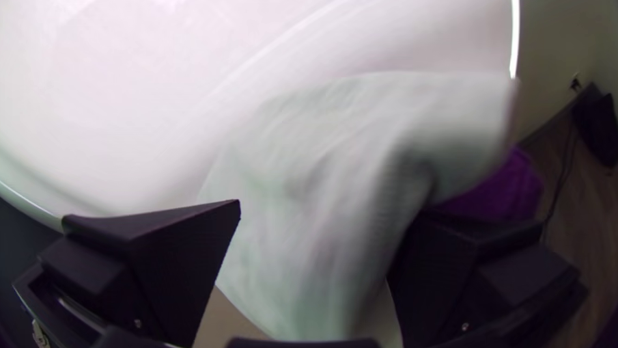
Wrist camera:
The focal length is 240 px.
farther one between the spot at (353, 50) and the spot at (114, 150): The spot at (114, 150)
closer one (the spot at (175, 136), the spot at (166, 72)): The spot at (166, 72)
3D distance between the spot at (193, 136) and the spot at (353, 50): 36.9 centimeters
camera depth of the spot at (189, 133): 45.5 centimeters
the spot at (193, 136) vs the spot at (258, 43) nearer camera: The spot at (258, 43)
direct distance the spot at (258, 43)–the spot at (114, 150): 46.6 centimeters
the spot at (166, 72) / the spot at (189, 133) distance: 15.6 centimeters
